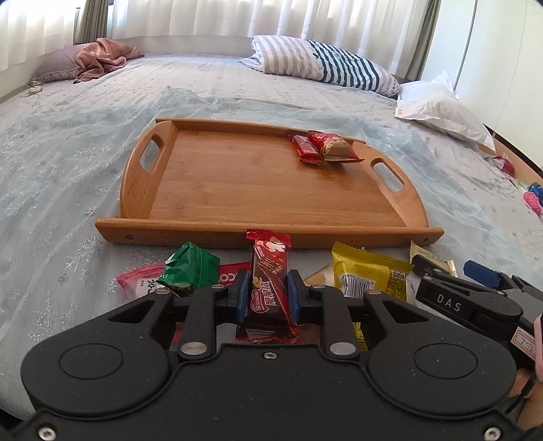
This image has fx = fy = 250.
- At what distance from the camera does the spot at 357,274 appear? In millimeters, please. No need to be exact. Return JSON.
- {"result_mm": 175}
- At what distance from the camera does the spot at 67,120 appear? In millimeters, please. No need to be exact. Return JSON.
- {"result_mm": 354}
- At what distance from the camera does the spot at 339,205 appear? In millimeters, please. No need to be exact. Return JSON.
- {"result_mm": 295}
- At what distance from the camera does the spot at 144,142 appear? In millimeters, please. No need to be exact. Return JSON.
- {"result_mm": 268}
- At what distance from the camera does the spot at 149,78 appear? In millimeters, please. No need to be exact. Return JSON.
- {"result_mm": 716}
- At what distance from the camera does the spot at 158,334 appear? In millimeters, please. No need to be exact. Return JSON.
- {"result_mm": 71}
